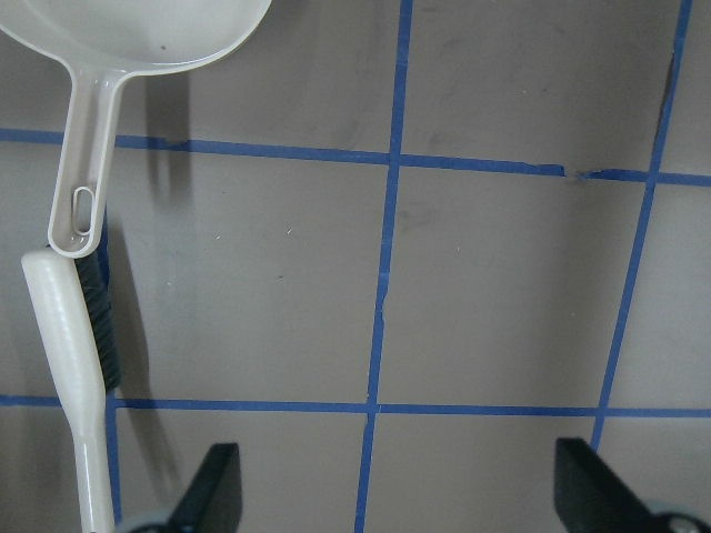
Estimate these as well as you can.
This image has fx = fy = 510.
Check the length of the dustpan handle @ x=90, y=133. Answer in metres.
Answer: Around 0.128 m, longest side.
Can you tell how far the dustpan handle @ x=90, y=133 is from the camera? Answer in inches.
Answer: The dustpan handle @ x=90, y=133 sits about 13.8 in away.
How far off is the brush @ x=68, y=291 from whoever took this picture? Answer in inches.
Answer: I'd say 15.3 in.
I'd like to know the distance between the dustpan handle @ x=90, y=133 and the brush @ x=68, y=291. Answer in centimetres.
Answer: Somewhere around 12.2 cm.
